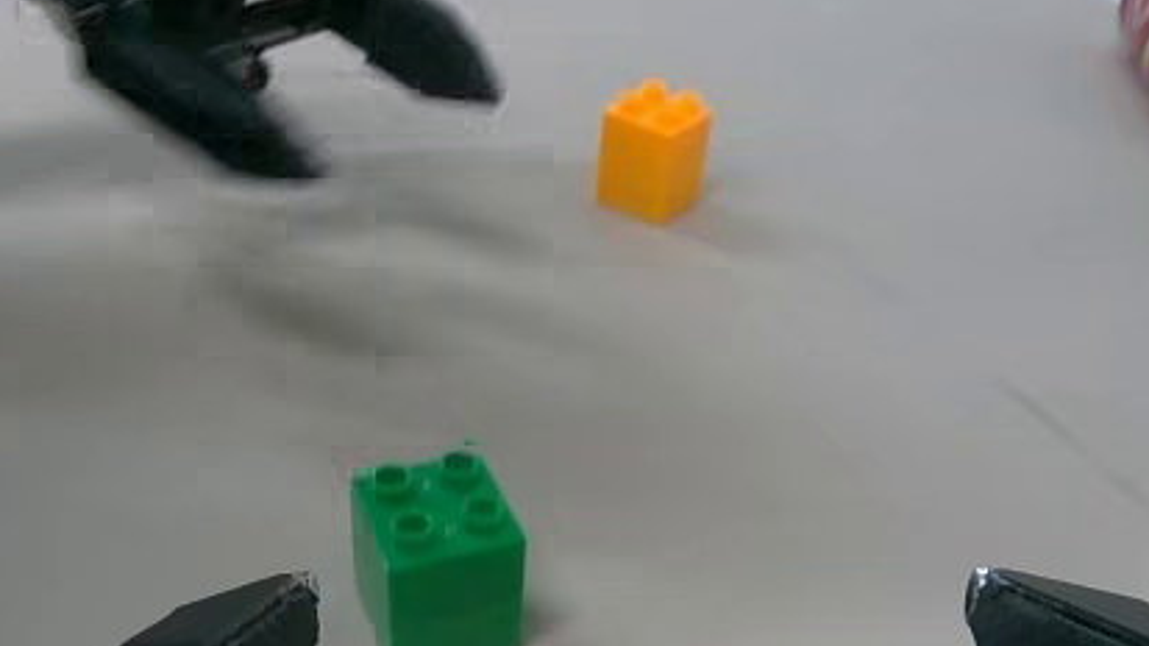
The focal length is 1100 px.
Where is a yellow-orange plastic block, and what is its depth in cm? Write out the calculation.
Pixel: (655, 129)
Opposite edges: (642, 219), (663, 85)
Size in pixels = √((663 - 642)² + (219 - 85)²) = 136 px
True size ≈ 5.3 cm
Distance = focal length × true size / size in pixels = 1100 × 5.3 / 136 = 42.9 cm
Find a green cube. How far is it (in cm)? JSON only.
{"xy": [438, 533], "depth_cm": 24.1}
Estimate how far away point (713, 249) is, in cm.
41.4
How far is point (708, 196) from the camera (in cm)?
44.5
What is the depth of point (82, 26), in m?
0.301
